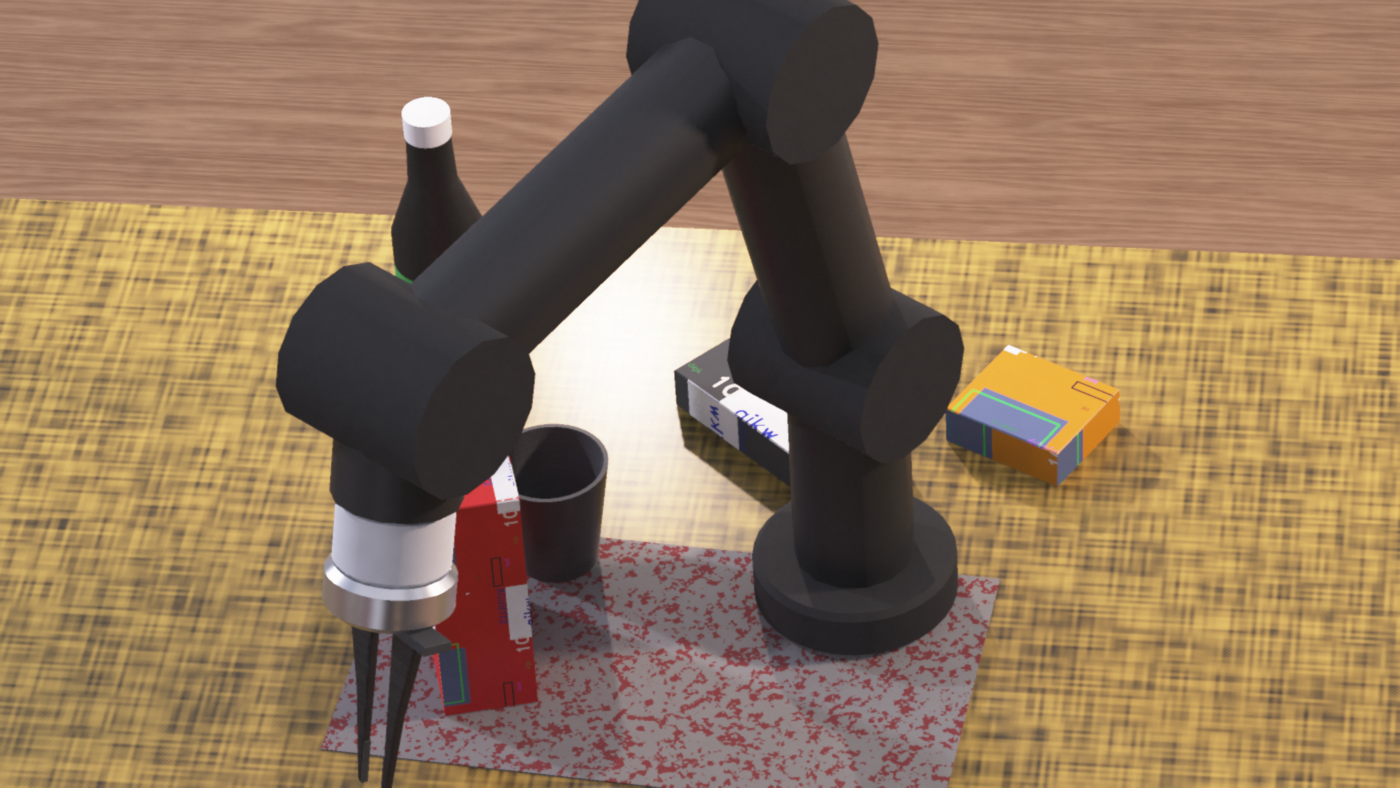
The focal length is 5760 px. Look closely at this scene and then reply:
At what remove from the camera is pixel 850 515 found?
11.495ft

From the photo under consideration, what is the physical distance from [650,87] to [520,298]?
0.148 m

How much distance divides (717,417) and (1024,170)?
1313mm

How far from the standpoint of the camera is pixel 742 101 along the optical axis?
3.208 m

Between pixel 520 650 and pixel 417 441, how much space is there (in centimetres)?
42.1

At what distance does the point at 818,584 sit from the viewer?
139.62 inches

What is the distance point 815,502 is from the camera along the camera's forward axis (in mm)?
3506

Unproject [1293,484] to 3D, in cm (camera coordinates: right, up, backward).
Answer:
(37.6, -5.7, -364.9)

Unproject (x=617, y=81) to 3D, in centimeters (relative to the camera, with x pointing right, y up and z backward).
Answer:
(-7.3, 27.6, -509.6)

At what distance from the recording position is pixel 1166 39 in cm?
510.2

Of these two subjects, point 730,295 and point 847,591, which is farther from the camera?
point 730,295

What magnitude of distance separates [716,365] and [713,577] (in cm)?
17.4

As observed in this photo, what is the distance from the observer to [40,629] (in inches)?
141.91

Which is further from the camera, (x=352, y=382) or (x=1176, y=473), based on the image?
(x=1176, y=473)

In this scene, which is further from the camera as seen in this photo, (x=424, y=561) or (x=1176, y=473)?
(x=1176, y=473)

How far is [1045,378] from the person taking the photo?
3.696 meters

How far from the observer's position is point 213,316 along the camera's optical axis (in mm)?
3831

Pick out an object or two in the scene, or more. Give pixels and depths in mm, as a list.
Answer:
- cup (560, 499): 3555 mm
